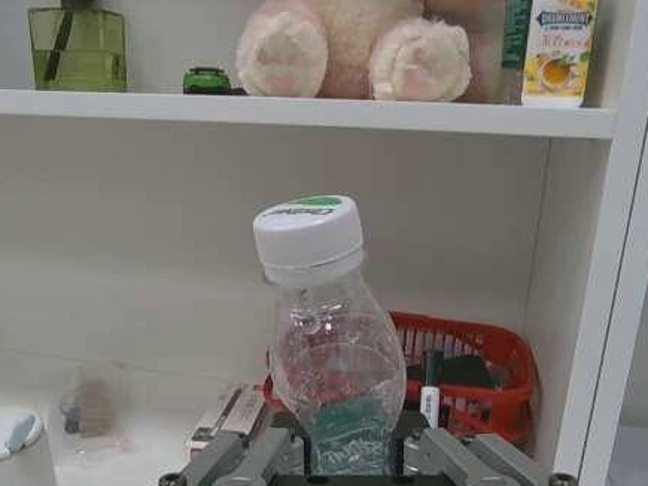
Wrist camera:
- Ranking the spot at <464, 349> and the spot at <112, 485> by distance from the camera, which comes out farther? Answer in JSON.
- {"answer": "spot at <464, 349>"}
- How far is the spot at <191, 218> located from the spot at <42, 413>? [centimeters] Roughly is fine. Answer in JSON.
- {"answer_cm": 28}
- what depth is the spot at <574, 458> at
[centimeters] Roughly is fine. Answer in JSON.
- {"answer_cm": 42}
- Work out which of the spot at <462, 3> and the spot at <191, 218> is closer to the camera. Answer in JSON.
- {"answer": "spot at <462, 3>"}
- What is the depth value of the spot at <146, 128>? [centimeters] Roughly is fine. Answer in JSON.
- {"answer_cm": 69}
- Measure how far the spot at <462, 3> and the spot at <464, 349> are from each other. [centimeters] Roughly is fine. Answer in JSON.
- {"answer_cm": 36}
